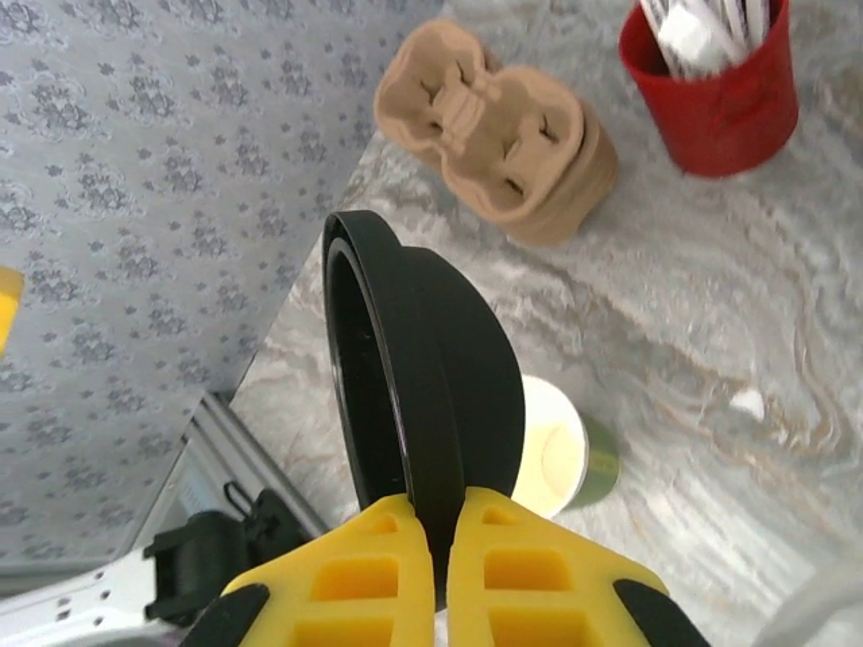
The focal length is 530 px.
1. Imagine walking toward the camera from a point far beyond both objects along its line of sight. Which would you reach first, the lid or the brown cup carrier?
the brown cup carrier
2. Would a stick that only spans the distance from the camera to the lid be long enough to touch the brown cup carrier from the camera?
no
